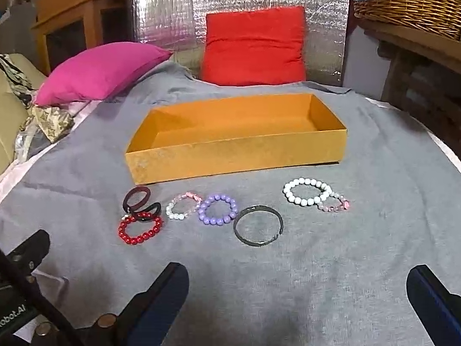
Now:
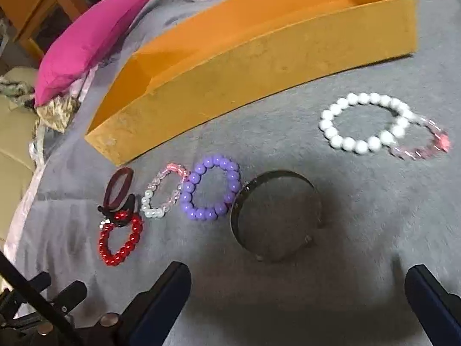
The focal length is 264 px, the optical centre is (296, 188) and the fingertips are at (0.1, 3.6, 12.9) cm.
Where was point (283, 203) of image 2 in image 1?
[262, 221]
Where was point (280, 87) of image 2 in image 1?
[263, 166]
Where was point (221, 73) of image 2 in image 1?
[235, 149]
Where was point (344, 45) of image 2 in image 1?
[303, 151]
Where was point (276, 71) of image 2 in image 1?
[264, 157]
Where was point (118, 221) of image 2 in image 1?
[140, 217]
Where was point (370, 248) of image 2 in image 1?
[304, 244]
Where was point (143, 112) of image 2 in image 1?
[178, 154]
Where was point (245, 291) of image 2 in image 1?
[240, 258]
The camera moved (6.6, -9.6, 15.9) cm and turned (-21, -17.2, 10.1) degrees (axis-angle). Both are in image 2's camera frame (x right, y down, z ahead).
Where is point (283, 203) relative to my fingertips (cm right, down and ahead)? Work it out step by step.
In image 1: (262, 221)
Lens distortion: small
Without the rotation = (262, 221) rotated by (21, 17.2, -10.1) degrees = (340, 121)
Parallax in y = 121 - 203 = -82 px
Pixels from centre = 121 - 188 = -67 px
Depth = (focal length * move down - pixels from centre * move ahead) / parallax = (264 * (-9.6) - (-67) * 15.9) / (-82) = (-2534.4 - (-1065.3)) / (-82) = -1469.1 / (-82) = 17.9 cm
Right of the camera = (x - centre x) * depth / focal length = (283 - 296) * 17.9 / 264 = -0.9 cm
Down from the camera = (y - centre y) * depth / focal length = (203 - 188) * 17.9 / 264 = 1.0 cm
From the fingertips = (right, down, depth) - fingertips = (-0.9, 1.0, 17.9) - (0.1, 3.6, 12.9) = (-1.0, -2.6, 5.0) cm
Would the fingertips close on that exact spot? no
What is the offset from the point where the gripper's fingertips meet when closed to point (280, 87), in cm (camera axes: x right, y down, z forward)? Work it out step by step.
In image 1: (263, 166)
Lens distortion: small
Without the rotation = (263, 166) rotated by (21, 17.2, -10.1) degrees = (331, 60)
Parallax in x = 331 - 280 = 51 px
Pixels from centre = 331 - 296 = 35 px
Depth = (focal length * move right - pixels from centre * move ahead) / parallax = (264 * 6.6 - 35 * 15.9) / 51 = (1742.4 - 556.5) / 51 = 1185.9 / 51 = 23.3 cm
Right of the camera: about -1.5 cm
Down from the camera: about -9.5 cm
From the fingertips = (right, down, depth) - fingertips = (-1.5, -9.5, 23.3) - (0.1, 3.6, 12.9) = (-1.6, -13.1, 10.4) cm
Would the fingertips close on that exact spot? no
